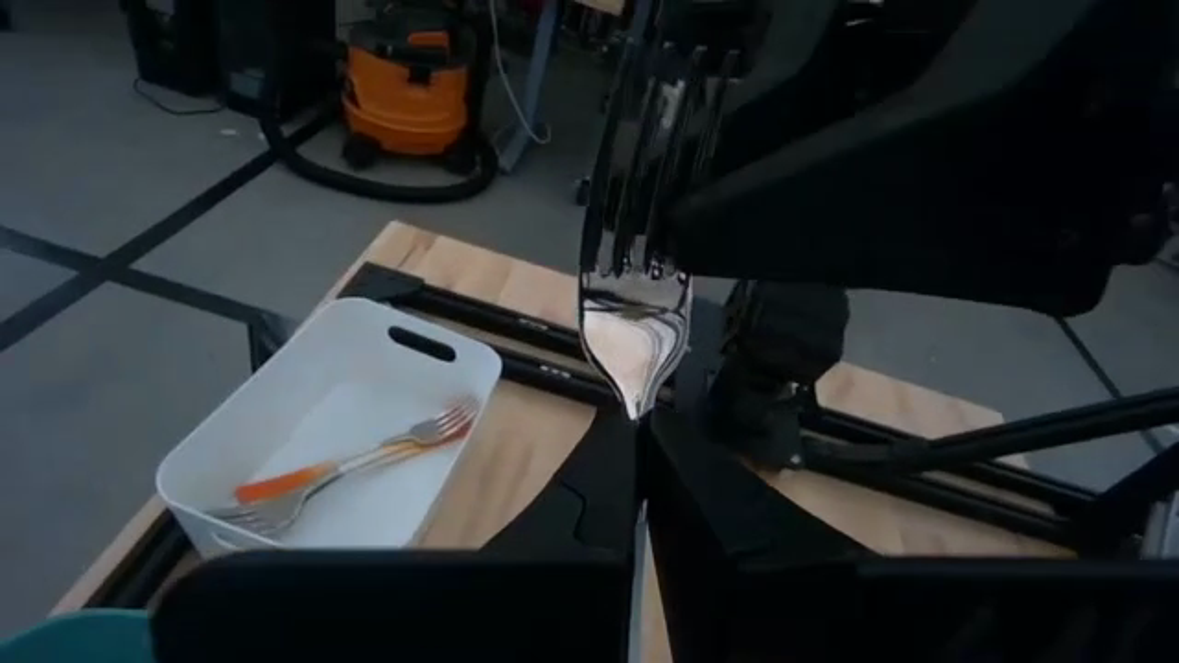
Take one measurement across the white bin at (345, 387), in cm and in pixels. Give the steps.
True size ~ 14.9 cm
Opposite edges: (266, 367), (419, 529)
Size in pixels = sqrt((419 - 266)**2 + (529 - 367)**2) = 223 px
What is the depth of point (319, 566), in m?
0.034
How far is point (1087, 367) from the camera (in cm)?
251.2
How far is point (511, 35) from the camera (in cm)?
313.2
